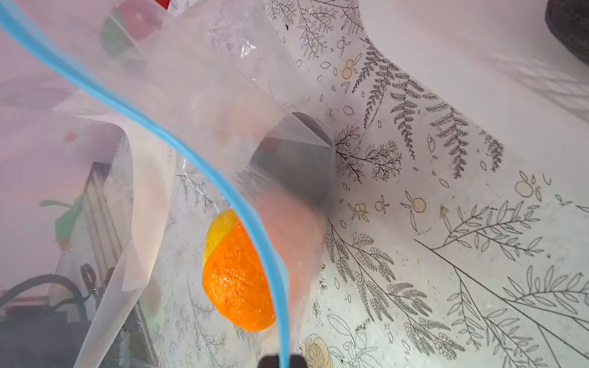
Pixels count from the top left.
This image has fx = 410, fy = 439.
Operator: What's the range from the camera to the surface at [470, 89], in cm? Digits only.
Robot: 11.5
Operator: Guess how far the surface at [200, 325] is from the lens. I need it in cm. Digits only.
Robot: 39.3
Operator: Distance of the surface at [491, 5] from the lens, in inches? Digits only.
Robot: 6.4
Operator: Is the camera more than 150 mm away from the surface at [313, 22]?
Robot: Yes
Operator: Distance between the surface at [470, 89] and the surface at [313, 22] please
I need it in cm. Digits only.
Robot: 23.6
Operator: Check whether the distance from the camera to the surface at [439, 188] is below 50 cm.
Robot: Yes
